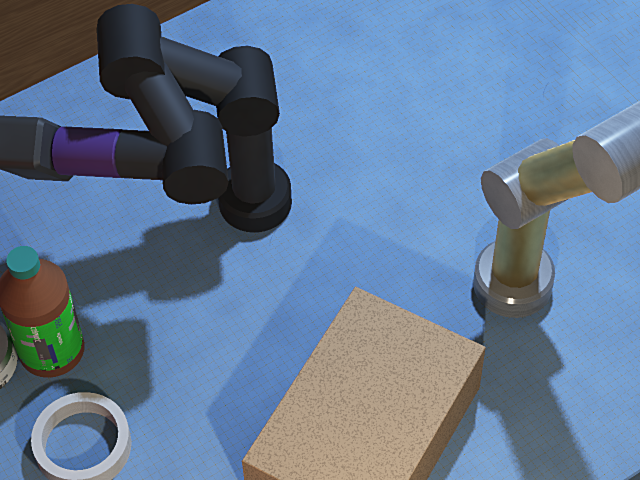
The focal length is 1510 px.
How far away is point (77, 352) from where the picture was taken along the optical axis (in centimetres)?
155.6

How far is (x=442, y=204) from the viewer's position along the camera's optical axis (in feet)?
5.495

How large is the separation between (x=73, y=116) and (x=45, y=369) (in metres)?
0.345

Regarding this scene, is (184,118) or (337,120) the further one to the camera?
(337,120)

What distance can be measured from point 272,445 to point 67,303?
25.2 cm

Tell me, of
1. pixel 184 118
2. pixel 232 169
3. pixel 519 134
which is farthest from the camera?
pixel 519 134

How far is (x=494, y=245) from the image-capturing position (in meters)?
1.601

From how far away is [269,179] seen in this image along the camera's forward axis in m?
1.616

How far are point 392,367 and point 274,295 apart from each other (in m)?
0.200

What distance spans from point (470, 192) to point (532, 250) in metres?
0.184

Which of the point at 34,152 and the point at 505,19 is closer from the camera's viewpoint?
the point at 34,152

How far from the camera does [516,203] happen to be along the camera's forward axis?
1.424 m

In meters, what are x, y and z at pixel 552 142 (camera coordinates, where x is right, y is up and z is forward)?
(0.223, 0.094, 1.450)

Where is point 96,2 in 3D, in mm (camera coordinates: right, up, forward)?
(-430, 457, 2908)

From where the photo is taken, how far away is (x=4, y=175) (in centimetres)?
170.7

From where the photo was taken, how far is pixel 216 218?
166.9cm

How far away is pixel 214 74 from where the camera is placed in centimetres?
147.1

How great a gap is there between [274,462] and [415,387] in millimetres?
155

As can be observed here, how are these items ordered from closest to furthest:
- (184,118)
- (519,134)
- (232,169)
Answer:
(184,118)
(232,169)
(519,134)

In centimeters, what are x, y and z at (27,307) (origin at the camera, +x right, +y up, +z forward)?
(-28.2, -6.5, 145.8)

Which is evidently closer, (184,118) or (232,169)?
(184,118)

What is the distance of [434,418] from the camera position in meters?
1.432

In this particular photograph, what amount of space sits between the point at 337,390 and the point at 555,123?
47.2cm
